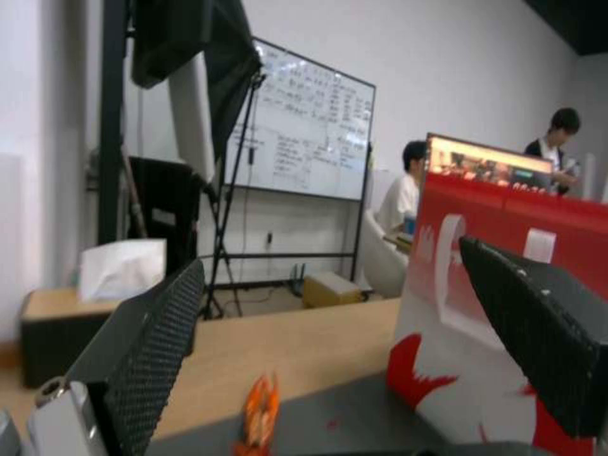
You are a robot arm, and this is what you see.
Guess how far the spot at pixel <327, 130> is from the lens. I'd estimate 2.84 meters.
Tell me how far into the scene the spot at pixel <458, 406> sits, measured from the camera. 0.42 meters or so.
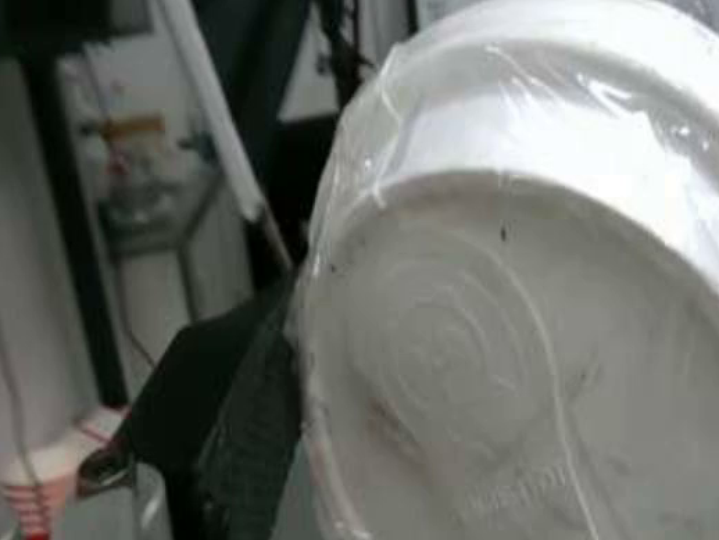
Guess how far the spot at pixel <308, 167> is from the lens. I'd estimate 2.57 meters.
Tell me how far into the scene the spot at pixel <139, 157> sits, measured from the camera. 1.91 meters or so.
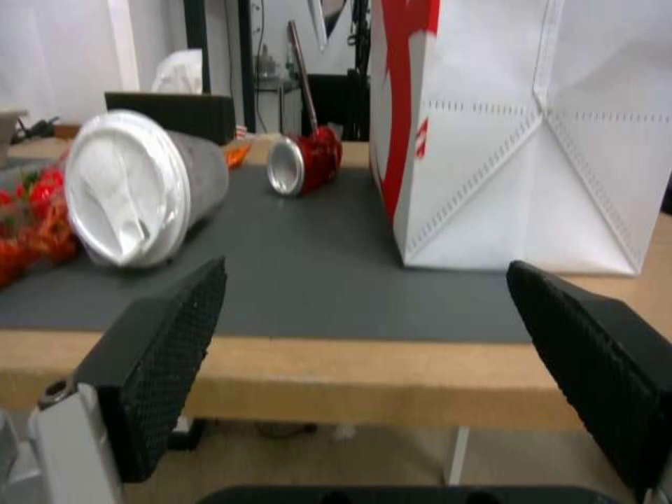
Guess how far the spot at pixel <324, 80> is from the lens. I'd estimate 2.64 meters.
Tell me how far into the scene the spot at pixel <187, 172> sits, measured from the camera. 0.29 meters or so.
